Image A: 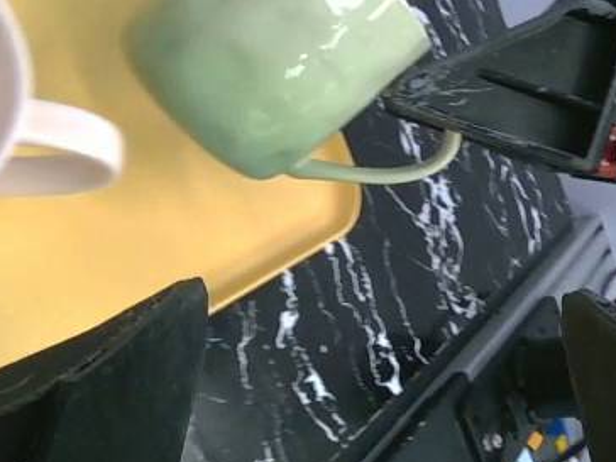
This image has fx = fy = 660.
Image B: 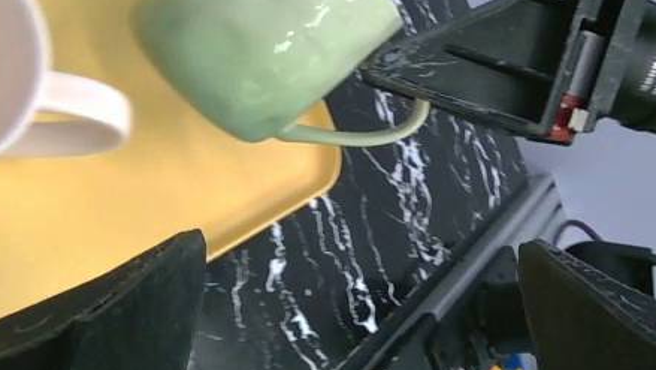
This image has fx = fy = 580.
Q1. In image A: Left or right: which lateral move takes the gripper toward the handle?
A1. left

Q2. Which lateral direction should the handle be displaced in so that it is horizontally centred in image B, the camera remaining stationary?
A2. right

